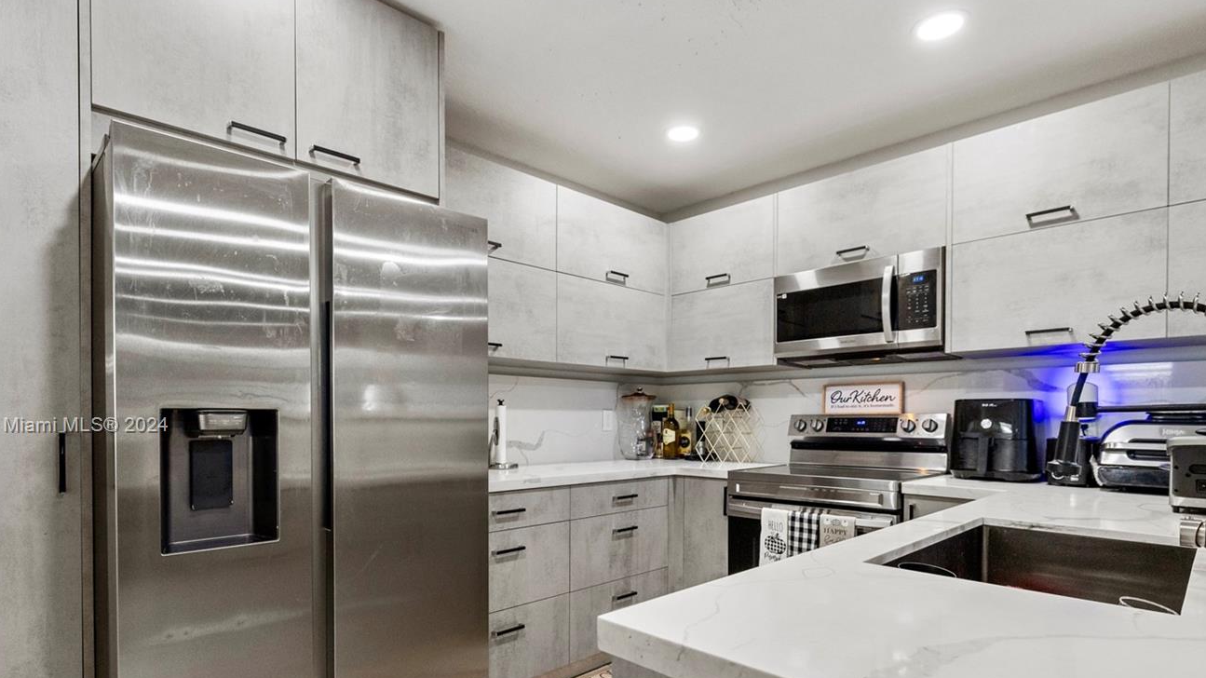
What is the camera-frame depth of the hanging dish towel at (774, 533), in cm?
276.6
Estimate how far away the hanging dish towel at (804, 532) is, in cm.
267.4
